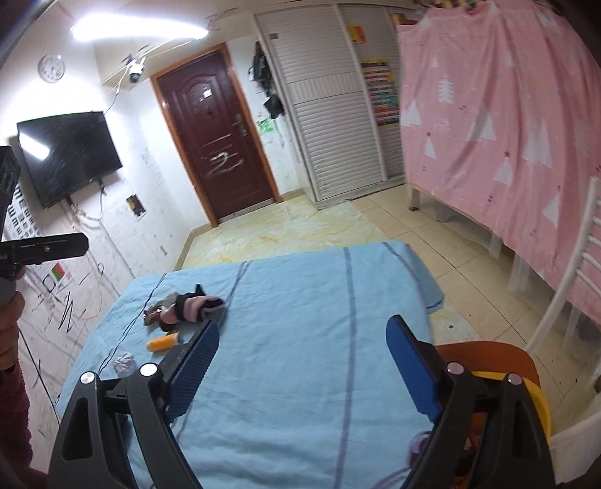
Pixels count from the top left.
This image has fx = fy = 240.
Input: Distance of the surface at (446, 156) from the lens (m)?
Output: about 1.187 meters
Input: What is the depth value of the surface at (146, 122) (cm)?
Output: about 195.4 centimeters
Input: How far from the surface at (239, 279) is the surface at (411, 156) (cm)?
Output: about 164.0 centimeters
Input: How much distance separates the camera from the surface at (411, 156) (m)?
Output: about 1.522 meters
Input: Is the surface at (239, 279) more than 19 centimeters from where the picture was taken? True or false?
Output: true
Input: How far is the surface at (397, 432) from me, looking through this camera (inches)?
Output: about 4.8 inches
